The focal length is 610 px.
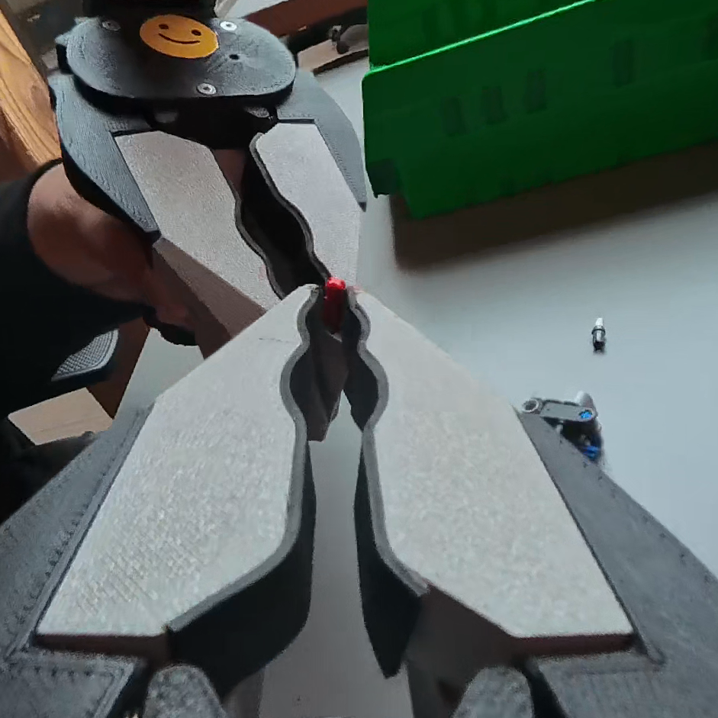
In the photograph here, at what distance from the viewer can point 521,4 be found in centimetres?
48.3

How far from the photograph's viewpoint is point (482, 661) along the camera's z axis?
0.216ft

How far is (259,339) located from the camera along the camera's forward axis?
0.112m

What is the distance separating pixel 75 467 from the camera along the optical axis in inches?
3.29

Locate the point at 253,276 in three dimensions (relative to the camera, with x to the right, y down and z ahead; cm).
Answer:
(-2.8, -2.1, 15.7)

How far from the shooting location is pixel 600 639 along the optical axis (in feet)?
0.216

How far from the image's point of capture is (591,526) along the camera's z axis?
0.078 metres

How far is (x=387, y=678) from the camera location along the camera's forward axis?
0.200 m

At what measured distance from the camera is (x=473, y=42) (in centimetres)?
31.8

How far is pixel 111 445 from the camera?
87 millimetres
